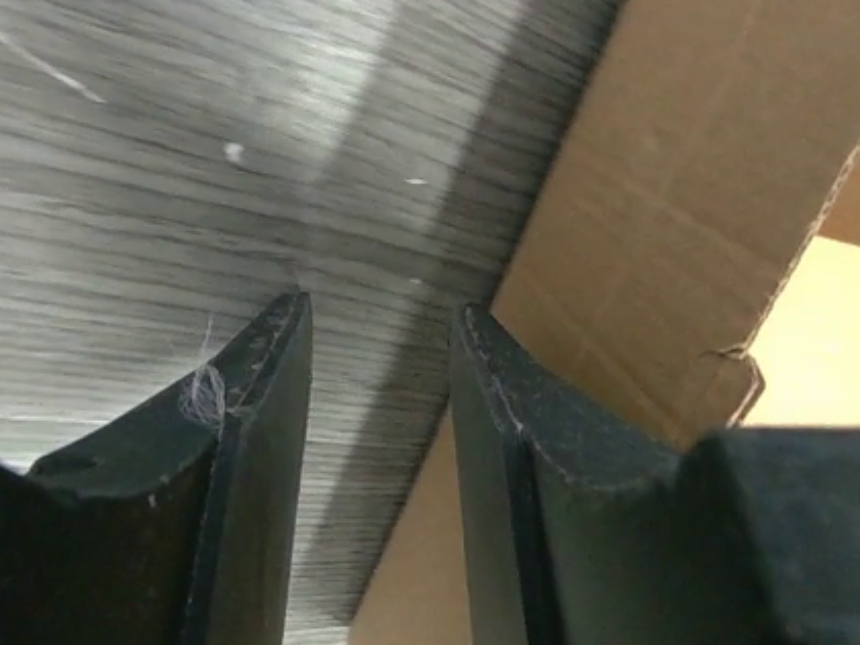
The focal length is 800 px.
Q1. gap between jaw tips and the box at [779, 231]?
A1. 7.0 cm

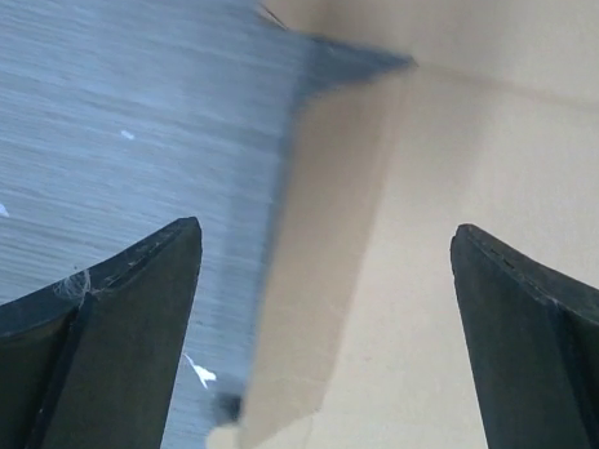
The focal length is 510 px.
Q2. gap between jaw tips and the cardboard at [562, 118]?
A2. 11.3 cm

